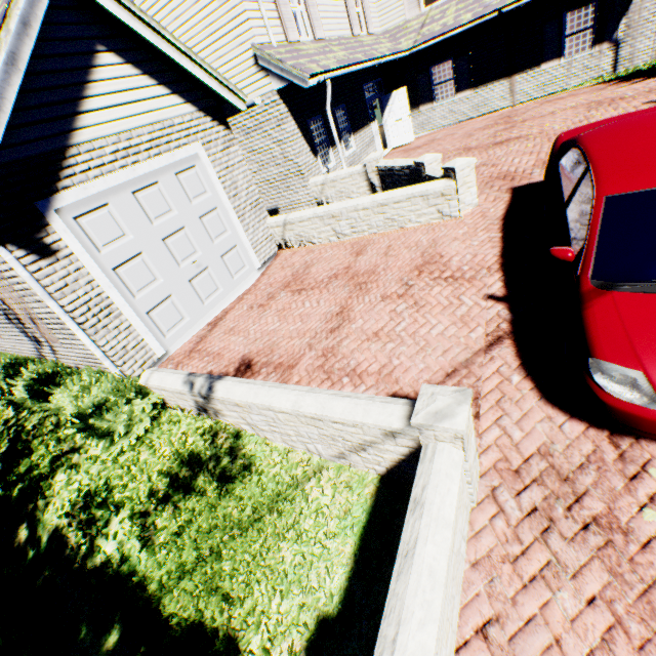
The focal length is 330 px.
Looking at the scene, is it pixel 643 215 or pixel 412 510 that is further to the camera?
pixel 643 215

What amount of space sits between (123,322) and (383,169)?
7.28 metres

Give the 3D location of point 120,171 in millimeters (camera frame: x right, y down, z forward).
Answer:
(-3567, -2686, 5637)

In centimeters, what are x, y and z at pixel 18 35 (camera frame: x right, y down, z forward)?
(-389, -368, 412)

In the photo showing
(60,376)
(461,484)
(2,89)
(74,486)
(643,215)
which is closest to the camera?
(461,484)

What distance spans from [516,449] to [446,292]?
8.61ft

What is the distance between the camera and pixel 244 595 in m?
3.54

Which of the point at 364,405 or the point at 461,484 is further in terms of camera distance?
the point at 364,405

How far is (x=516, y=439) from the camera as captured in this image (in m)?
3.67

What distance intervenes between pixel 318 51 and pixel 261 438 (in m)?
11.0

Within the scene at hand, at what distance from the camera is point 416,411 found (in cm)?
293

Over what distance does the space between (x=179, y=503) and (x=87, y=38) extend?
7271mm

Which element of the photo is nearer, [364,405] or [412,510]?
[412,510]

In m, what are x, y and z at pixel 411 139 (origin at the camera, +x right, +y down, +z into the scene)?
(4.04, -9.09, 15.85)

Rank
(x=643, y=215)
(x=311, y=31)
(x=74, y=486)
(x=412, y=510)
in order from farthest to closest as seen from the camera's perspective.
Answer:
(x=311, y=31) > (x=74, y=486) > (x=643, y=215) > (x=412, y=510)

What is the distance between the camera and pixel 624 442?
3.26 meters

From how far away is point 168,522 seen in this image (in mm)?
4395

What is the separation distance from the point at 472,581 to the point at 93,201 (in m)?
7.15

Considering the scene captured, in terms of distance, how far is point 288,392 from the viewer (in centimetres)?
396

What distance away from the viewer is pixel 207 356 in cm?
636

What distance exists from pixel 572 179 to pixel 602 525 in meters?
3.95

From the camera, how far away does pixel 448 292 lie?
5.38 m

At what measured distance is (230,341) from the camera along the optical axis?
6.63 meters
